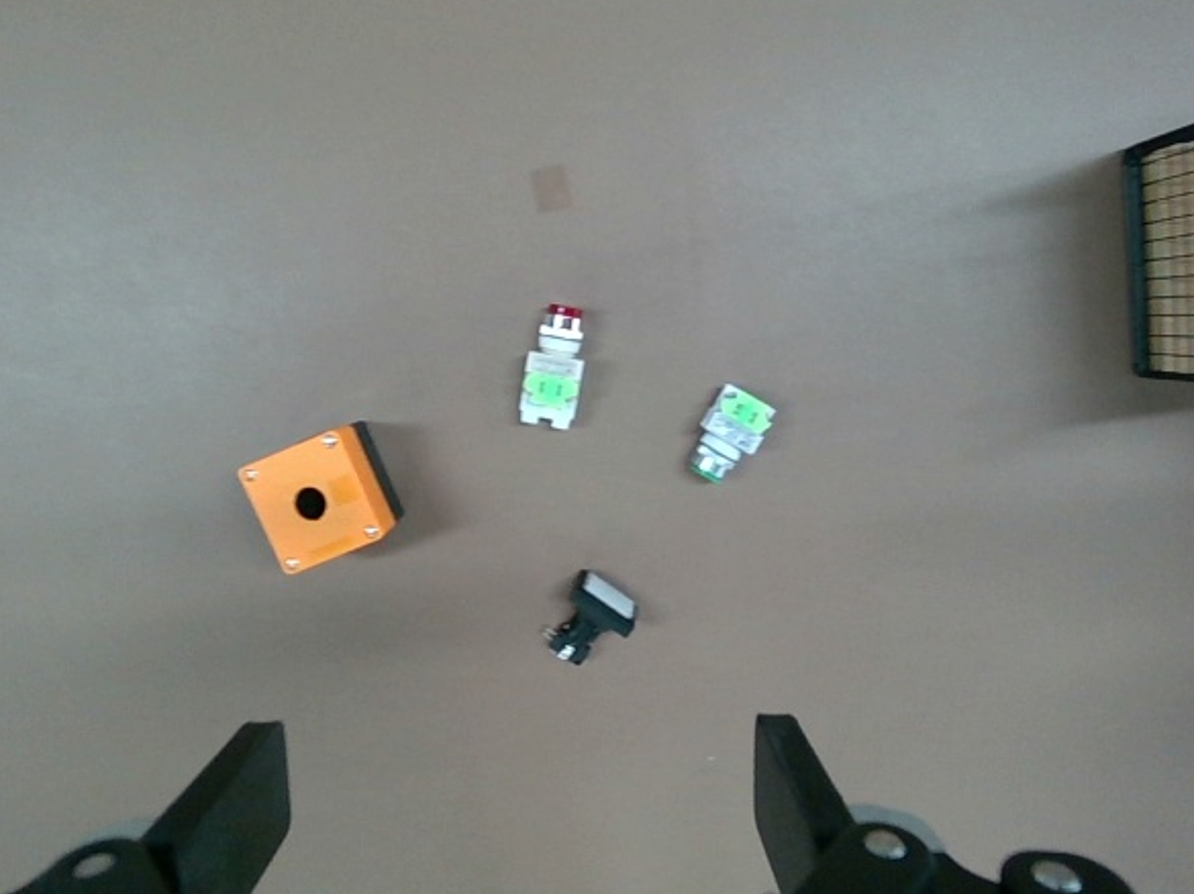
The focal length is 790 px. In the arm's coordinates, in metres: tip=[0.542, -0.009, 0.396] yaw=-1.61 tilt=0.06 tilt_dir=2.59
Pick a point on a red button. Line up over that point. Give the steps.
Red button: pixel (556, 366)
Where the gripper would land: (579, 444)
Gap right in the picture: about -0.014 m
Gap up in the picture: about 0.056 m
Picture right, in the arm's axes = (cos(yaw), sin(yaw)) = (cos(-1.61), sin(-1.61)) = (-0.039, -0.999)
Picture up, in the arm's axes = (-sin(yaw), cos(yaw)) = (0.999, -0.039)
Move = gap right * picture right + gap up * picture up = -0.014 * (-0.039, -0.999) + 0.056 * (0.999, -0.039) = (0.056, 0.012) m
New position = tip + move = (0.542, -0.009) + (0.056, 0.012) = (0.598, 0.003) m
Length of the move = sqrt(0.056^2 + 0.012^2) = 0.057 m
Already lined up (within 0.02 m)? 0.057 >= 0.02, so no
